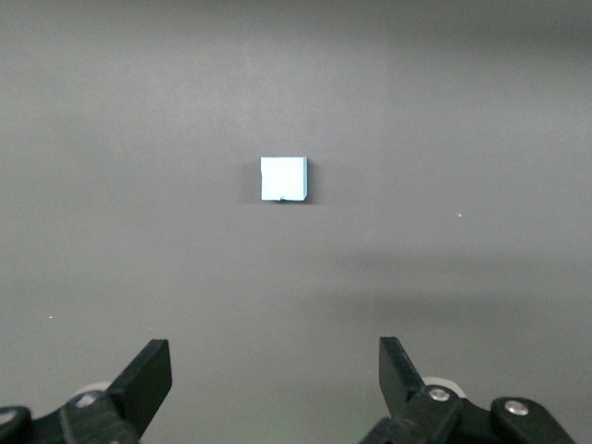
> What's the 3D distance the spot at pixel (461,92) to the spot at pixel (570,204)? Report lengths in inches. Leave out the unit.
9.3
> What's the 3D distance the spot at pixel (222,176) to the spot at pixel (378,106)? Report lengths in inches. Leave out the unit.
10.3
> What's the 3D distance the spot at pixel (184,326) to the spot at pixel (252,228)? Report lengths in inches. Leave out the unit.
8.4
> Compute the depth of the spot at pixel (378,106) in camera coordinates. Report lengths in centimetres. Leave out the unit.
52.8
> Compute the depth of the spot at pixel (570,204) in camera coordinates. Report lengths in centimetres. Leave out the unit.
53.1
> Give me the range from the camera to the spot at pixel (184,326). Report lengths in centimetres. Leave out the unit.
61.8
